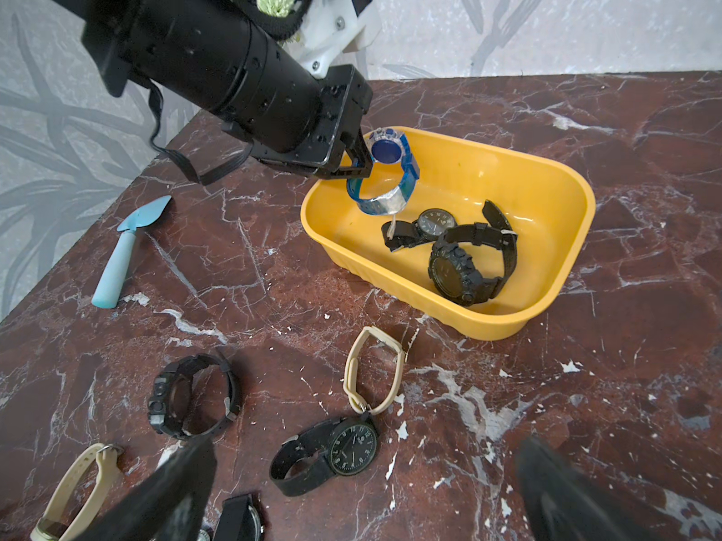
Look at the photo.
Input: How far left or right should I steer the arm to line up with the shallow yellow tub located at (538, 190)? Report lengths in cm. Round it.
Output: Approximately 16 centimetres to the right.
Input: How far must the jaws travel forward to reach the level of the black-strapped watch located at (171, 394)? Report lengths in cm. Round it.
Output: About 14 centimetres along the axis.
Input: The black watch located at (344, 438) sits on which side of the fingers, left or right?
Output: I'd say left.
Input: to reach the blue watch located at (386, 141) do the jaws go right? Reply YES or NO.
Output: YES
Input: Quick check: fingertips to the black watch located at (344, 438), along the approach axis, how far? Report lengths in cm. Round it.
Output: Looks like 9 centimetres.
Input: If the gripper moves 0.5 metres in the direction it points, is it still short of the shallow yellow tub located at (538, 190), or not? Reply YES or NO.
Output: NO
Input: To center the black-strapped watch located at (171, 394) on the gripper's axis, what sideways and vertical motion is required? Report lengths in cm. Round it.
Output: Go 17 centimetres to the left and 12 centimetres down.
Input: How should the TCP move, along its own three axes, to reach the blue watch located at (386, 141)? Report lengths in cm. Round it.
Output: Measured from the fingertips in the gripper's own frame, the blue watch located at (386, 141) lies 2 centimetres to the right, 6 centimetres up and 25 centimetres forward.
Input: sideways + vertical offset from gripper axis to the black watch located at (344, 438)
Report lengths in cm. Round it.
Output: In gripper coordinates, pointing the fingers straight at the black watch located at (344, 438) calls for a shift of 2 centimetres to the left and 12 centimetres down.
